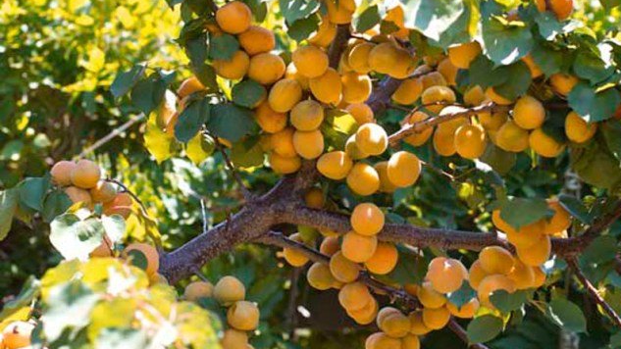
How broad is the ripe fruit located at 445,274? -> 0.04 m.
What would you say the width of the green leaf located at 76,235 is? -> 0.06 m.
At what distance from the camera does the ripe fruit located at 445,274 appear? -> 2.03 m.
